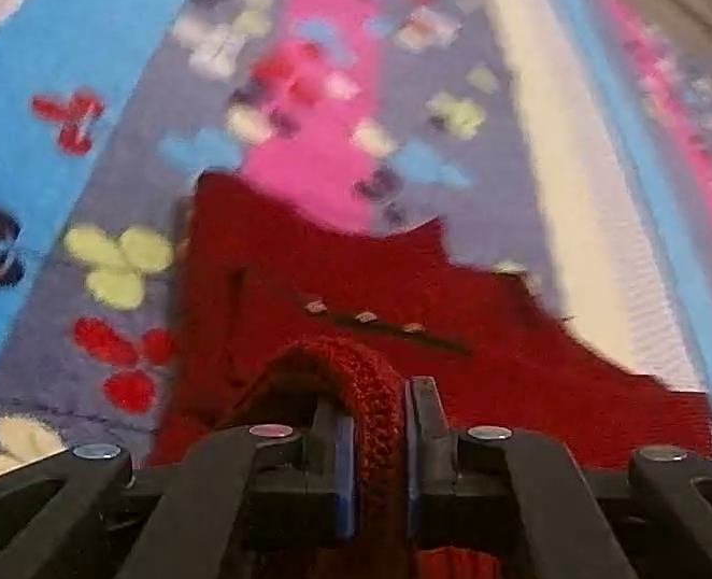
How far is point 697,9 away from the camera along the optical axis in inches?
86.50

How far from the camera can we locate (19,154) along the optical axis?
1.485ft

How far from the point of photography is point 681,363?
783 millimetres

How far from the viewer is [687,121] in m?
1.425

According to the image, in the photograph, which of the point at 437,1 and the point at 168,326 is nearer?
the point at 168,326

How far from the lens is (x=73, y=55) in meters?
0.536

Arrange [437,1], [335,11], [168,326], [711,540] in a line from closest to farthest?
[711,540]
[168,326]
[335,11]
[437,1]

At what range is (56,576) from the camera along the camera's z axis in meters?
0.073

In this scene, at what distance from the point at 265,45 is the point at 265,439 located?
2.132 ft

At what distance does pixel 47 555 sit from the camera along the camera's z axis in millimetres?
73

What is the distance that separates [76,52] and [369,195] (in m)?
0.261

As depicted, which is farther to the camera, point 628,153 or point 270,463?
point 628,153

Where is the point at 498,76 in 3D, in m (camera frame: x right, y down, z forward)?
(0.180, -0.267, 0.976)

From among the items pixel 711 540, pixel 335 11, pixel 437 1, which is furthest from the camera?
pixel 437 1

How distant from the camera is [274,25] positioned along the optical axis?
0.740 m

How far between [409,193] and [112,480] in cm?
61.4

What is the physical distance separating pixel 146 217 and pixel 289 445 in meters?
0.401

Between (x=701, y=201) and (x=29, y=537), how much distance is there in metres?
1.234

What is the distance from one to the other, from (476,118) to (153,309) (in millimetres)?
525

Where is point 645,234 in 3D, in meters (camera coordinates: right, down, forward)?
(0.353, -0.063, 0.933)

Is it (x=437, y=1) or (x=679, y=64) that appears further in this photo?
(x=679, y=64)

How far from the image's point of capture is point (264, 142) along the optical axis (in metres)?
0.618

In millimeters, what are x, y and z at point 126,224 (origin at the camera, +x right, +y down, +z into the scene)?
(-140, -38, 473)
